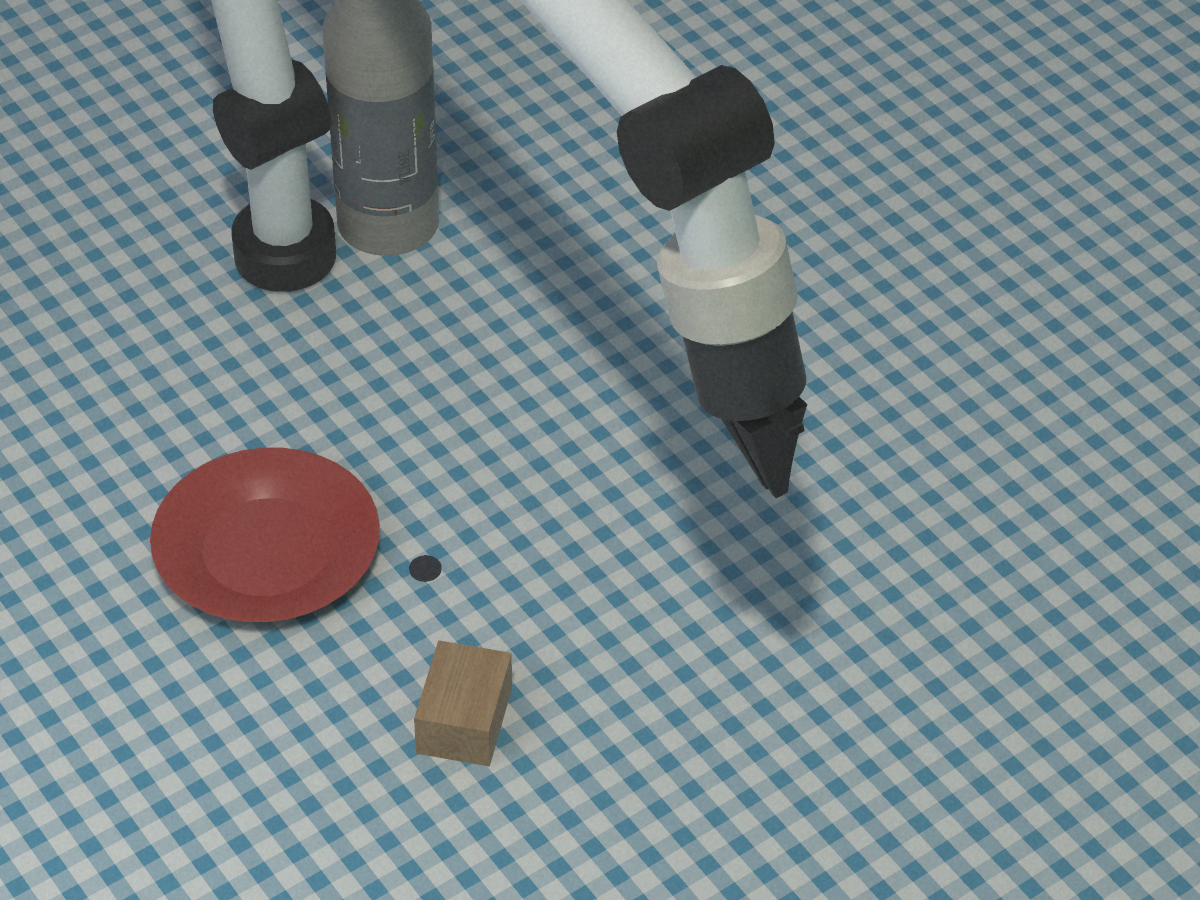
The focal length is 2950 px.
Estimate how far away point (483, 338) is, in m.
2.115
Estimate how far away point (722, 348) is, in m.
1.603
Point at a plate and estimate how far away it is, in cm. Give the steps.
Position in the image: (264, 534)
Endpoints: (151, 535), (378, 535)
Apparent span = 378 - 151 = 227 px
True span ≈ 15.1 cm
Distance = focal length · true span / apparent span = 2950 · 15.1 / 227 = 196.2 cm
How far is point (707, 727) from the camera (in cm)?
188.7
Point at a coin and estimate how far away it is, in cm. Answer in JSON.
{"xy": [425, 568], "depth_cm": 197.0}
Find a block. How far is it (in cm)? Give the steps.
Position in the image: (463, 703)
Endpoints: (453, 759), (472, 646)
Apparent span = √((472 - 453)² + (759 - 646)²) = 115 px
True span ≈ 7.3 cm
Distance = focal length · true span / apparent span = 2950 · 7.3 / 115 = 187.3 cm
